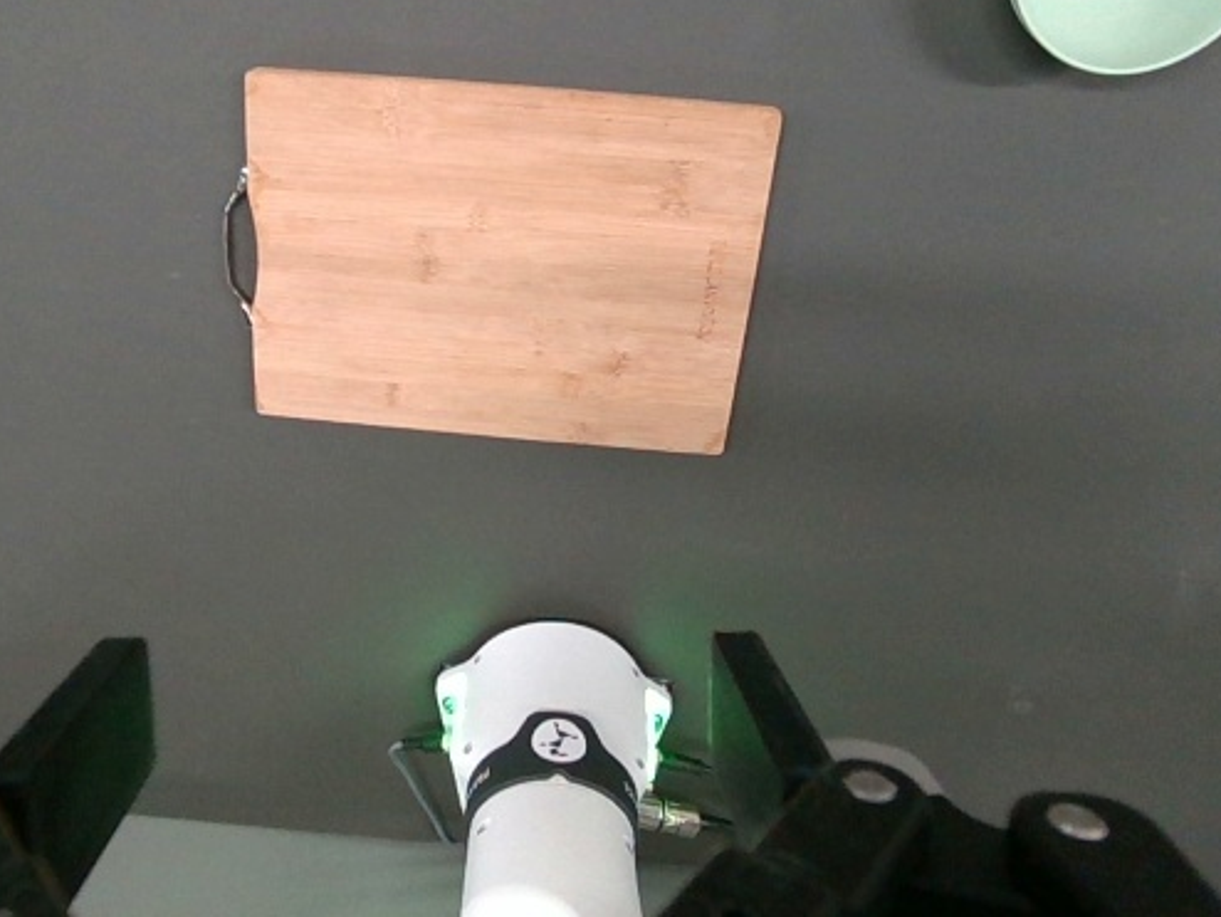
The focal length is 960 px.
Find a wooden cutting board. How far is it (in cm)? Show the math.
Position in the image: (495, 260)
Endpoints: (257, 239), (752, 281)
Span in the image = sqrt((752 - 257)**2 + (281 - 239)**2) = 497 px
Real span ~ 32.4 cm
Depth = focal length * real span / span in the image = 960 * 32.4 / 497 = 62.6 cm
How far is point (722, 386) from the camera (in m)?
0.645
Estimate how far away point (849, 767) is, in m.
0.111
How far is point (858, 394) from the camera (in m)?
0.654
